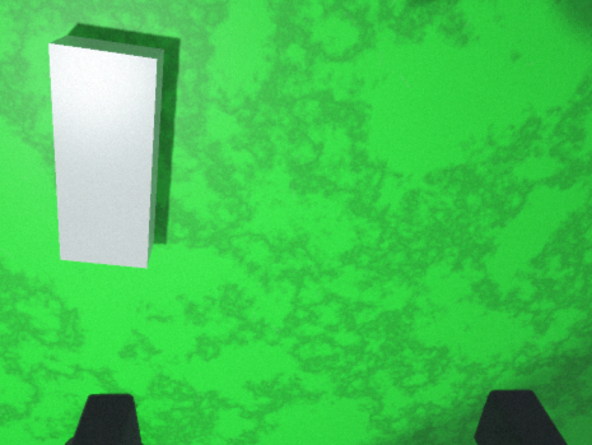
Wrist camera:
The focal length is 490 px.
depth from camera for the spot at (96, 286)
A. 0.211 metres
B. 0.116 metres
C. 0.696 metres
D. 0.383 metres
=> D. 0.383 metres
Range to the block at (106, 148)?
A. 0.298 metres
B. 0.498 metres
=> A. 0.298 metres
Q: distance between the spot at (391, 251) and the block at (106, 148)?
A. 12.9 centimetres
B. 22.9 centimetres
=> B. 22.9 centimetres
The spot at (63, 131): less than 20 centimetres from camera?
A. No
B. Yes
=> A. No
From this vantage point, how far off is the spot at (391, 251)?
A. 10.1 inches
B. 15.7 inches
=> B. 15.7 inches
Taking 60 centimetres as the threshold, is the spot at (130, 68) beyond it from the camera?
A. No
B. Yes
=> A. No
